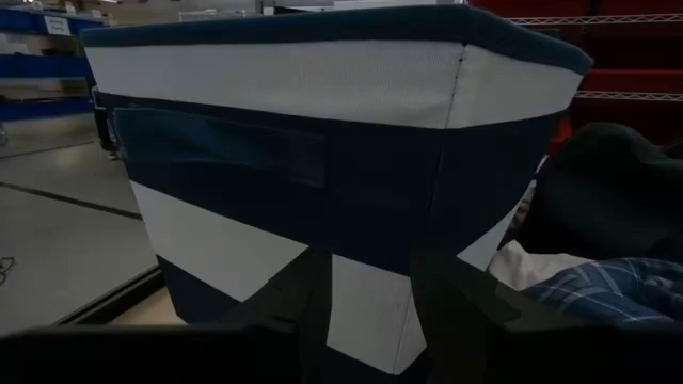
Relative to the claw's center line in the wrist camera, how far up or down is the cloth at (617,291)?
Down: 54mm

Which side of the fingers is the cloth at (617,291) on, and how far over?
Right: 134mm

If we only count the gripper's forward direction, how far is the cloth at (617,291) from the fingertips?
56mm

